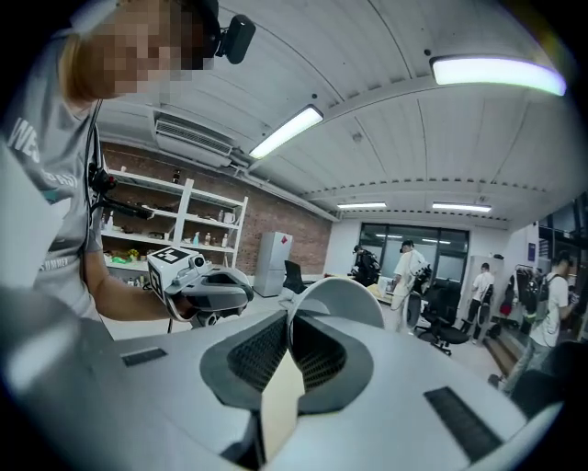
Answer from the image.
3D distance between the spot at (197, 246) and the spot at (361, 189): 3.4 m
the spot at (386, 210) depth estimate: 3.8 m
shallower of the spot at (347, 259) and the spot at (361, 189): The spot at (361, 189)
estimated depth of the spot at (197, 246): 1.9 m
the spot at (215, 257) depth value: 2.7 m
camera depth of the spot at (386, 155): 1.7 m
